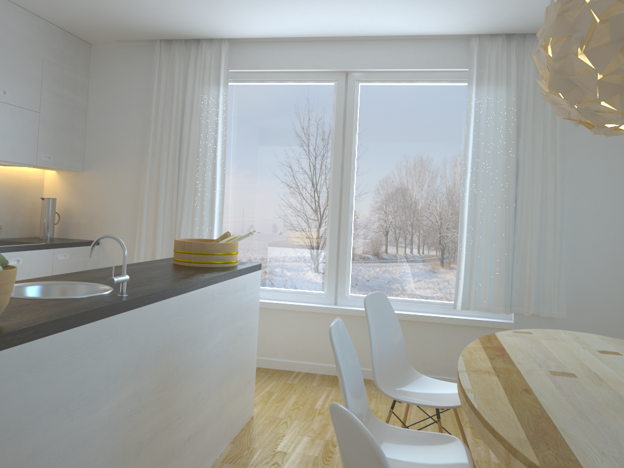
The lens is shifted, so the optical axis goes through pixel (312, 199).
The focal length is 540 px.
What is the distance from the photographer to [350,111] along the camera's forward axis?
14.5 ft

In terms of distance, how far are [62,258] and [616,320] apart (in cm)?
423

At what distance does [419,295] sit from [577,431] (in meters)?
2.85

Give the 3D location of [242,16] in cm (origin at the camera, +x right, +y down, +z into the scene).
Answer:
(-51, -135, 396)

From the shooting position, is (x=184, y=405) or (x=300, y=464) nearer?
(x=184, y=405)

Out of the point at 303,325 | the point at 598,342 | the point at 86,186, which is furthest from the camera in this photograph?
the point at 86,186

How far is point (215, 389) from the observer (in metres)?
2.70

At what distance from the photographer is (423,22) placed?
12.8 ft

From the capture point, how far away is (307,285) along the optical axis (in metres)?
4.47

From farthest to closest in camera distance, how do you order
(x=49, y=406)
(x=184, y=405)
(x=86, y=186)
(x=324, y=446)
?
(x=86, y=186)
(x=324, y=446)
(x=184, y=405)
(x=49, y=406)

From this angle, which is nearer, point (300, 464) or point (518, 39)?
point (300, 464)

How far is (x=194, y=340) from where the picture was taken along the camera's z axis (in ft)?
7.94

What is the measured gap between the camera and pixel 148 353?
2008mm

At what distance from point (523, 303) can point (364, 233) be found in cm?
130

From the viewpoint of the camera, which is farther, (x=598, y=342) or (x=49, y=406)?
(x=598, y=342)

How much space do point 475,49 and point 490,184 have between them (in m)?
1.05

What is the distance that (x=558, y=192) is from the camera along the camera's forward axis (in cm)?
395

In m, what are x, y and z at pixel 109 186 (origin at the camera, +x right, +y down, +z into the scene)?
(-1.79, -0.12, 4.76)

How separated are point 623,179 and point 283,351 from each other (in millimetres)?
2905

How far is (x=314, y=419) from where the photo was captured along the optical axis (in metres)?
3.36

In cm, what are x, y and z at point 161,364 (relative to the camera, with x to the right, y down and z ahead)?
(-59, 64, 211)

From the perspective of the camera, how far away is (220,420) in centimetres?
280

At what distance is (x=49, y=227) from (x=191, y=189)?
129 cm
